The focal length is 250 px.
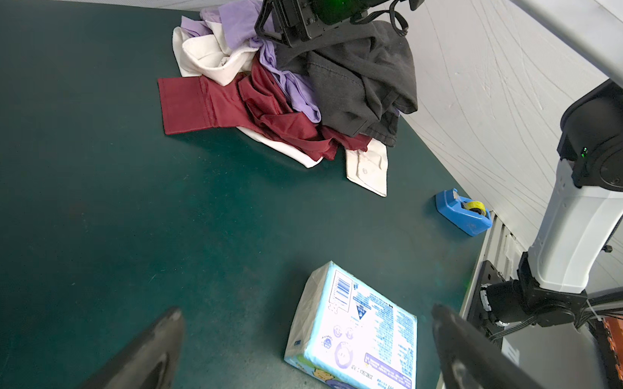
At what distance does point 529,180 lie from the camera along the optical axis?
66.1 centimetres

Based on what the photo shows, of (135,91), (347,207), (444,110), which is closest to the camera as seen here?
(135,91)

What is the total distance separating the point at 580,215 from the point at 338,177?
0.320 metres

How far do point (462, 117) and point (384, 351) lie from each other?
0.637 metres

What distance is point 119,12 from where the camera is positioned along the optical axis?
1.204ft

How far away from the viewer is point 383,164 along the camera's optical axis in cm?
55.0

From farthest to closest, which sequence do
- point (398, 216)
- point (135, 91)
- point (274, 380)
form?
1. point (398, 216)
2. point (135, 91)
3. point (274, 380)

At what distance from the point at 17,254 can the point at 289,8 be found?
0.325 m

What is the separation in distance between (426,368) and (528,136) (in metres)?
0.576

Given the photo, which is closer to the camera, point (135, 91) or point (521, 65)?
point (135, 91)

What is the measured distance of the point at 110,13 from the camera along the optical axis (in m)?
0.358

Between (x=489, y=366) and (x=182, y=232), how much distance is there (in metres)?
0.290

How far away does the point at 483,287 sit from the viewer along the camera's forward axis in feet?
1.736

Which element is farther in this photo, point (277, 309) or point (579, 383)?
point (579, 383)

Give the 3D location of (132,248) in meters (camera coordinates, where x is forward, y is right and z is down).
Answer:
(0.257, -0.180, 0.050)

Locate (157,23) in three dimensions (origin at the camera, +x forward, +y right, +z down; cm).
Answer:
(39.7, -25.0, -26.1)

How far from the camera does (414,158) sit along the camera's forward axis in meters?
0.649

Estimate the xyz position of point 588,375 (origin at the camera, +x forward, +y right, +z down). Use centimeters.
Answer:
(61.7, 64.2, 39.2)

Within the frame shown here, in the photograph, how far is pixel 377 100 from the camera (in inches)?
16.12

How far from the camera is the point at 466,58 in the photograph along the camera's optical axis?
2.091 feet

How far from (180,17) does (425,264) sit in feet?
2.007

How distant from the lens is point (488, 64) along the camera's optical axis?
616 millimetres

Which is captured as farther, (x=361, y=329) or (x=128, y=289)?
(x=361, y=329)
